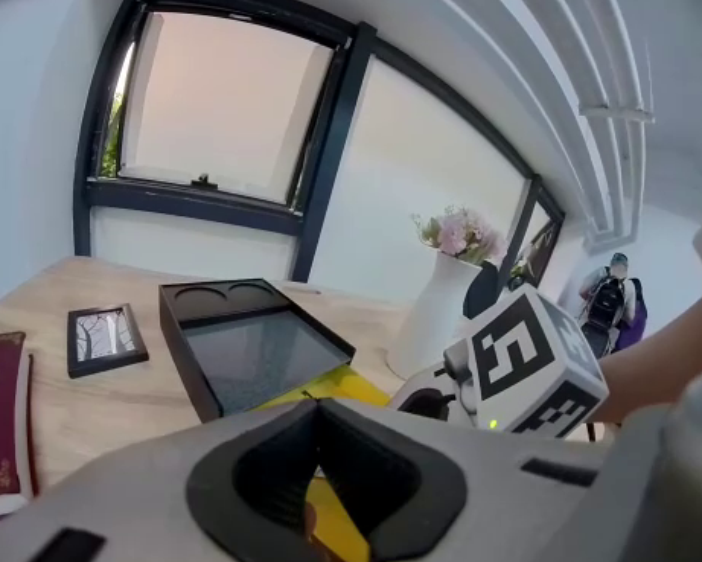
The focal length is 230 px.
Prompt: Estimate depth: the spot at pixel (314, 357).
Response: around 302 mm

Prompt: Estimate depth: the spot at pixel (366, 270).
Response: around 1189 mm

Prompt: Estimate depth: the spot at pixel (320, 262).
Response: around 1058 mm

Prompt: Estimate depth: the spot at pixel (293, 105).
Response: around 849 mm

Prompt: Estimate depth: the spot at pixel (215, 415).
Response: around 167 mm

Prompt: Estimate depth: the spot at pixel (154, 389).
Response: around 207 mm

